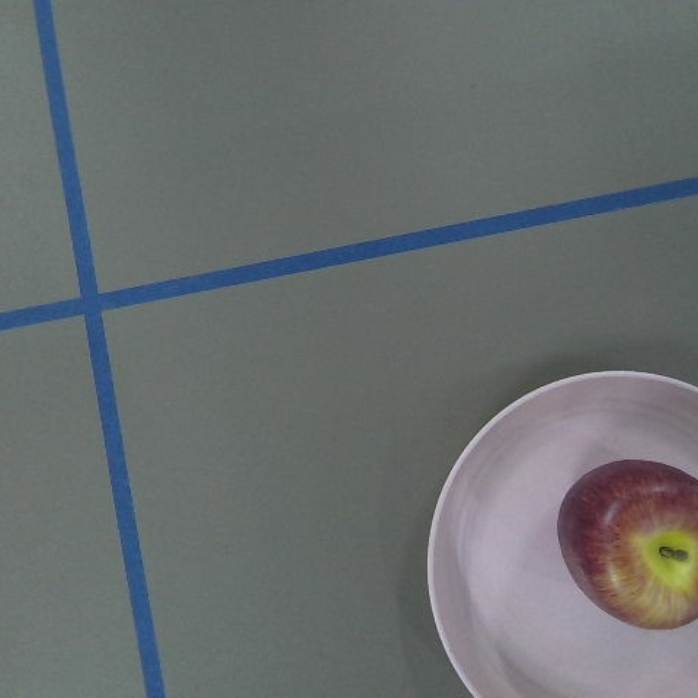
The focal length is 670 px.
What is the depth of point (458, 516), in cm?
36.2
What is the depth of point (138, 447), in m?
0.379
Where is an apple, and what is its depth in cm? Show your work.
Location: (646, 534)
Edges: (610, 613), (681, 471)
Size in pixels = sqrt((681 - 610)^2 + (613 - 471)^2) = 159 px
Actual size: about 7.2 cm
Depth = focal length * actual size / size in pixels = 670 * 7.2 / 159 = 30.3 cm
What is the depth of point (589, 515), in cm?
31.1
